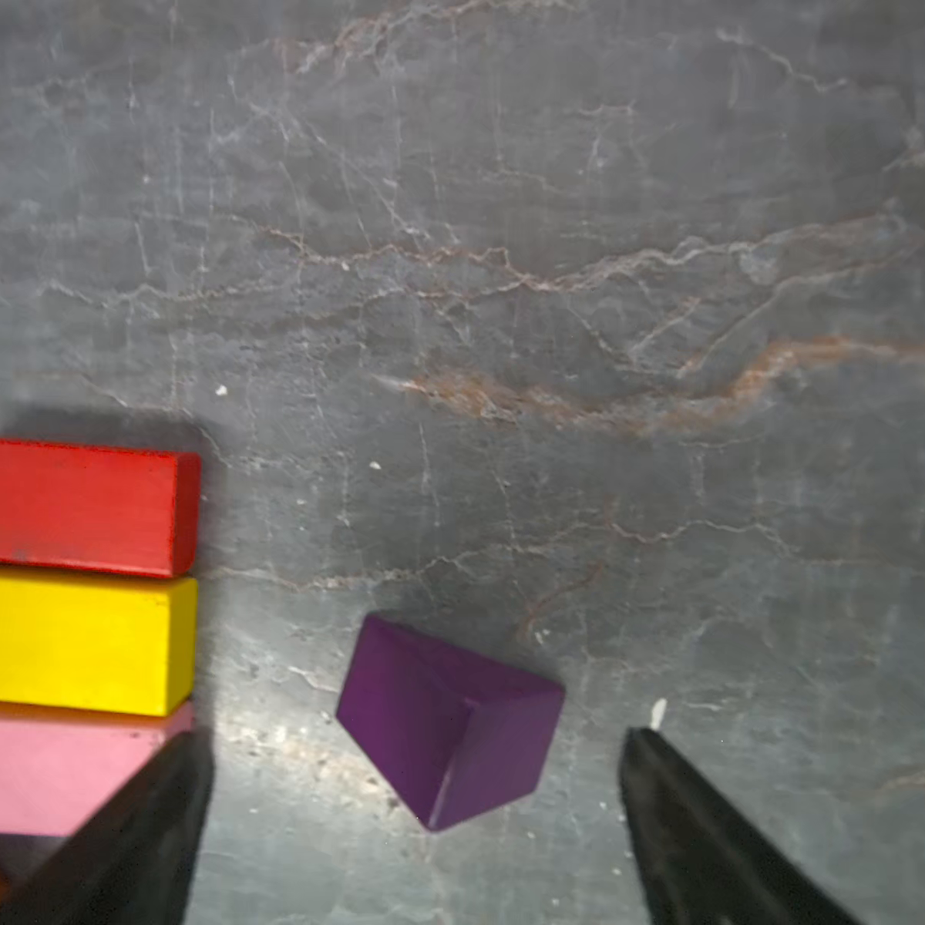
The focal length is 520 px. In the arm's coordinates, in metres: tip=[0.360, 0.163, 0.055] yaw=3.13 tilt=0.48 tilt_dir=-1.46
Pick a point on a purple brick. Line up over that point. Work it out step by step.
Purple brick: at (449, 718)
Where the gripper would land: (425, 699)
Offset right in the picture ≈ 0.006 m
Offset up in the picture ≈ -0.002 m
Picture right, in the arm's axes = (cos(yaw), sin(yaw)) = (cos(3.13), sin(3.13)) = (-1.000, 0.012)
Picture up, in the arm's axes = (-sin(yaw), cos(yaw)) = (-0.012, -1.000)
Move = offset right × picture right + offset up × picture up = 0.006 × (-1.000, 0.012) + (-0.002) × (-0.012, -1.000) = (-0.006, 0.002) m
Goal = tip + move = (0.360, 0.163) + (-0.006, 0.002) = (0.354, 0.165) m
Length of the move = √((-0.006)² + 0.002²) = 0.006 m
Lined up already (within 0.02 m)? 0.006 < 0.02, so yes
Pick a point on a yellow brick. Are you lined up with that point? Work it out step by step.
Yellow brick: at (48, 637)
Where the gripper would land: (425, 699)
Offset right in the picture ≈ -0.096 m
Offset up in the picture ≈ 0.008 m
Picture right, in the arm's axes = (cos(yaw), sin(yaw)) = (cos(3.13), sin(3.13)) = (-1.000, 0.012)
Picture up, in the arm's axes = (-sin(yaw), cos(yaw)) = (-0.012, -1.000)
Move = offset right × picture right + offset up × picture up = -0.096 × (-1.000, 0.012) + 0.008 × (-0.012, -1.000) = (0.096, -0.009) m
Goal = tip + move = (0.360, 0.163) + (0.096, -0.009) = (0.456, 0.154) m
Length of the move = √(0.096² + (-0.009)²) = 0.096 m
Lined up (within 0.02 m)? 0.096 ≥ 0.02, so no
